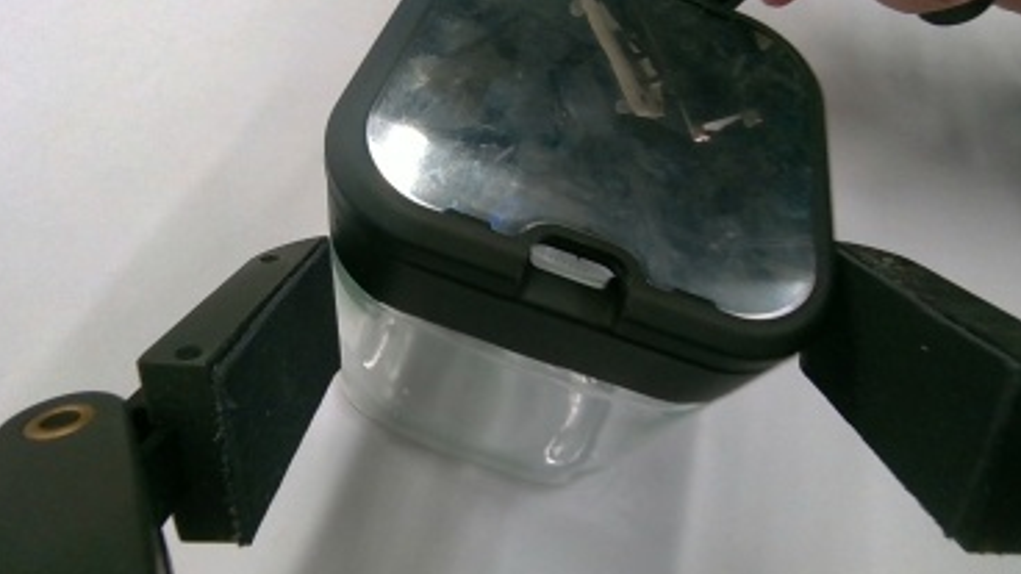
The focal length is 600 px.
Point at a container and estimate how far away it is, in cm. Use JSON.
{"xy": [581, 237], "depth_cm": 8.2}
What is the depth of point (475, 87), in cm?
9.3
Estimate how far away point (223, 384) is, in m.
0.06
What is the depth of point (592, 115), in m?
0.10
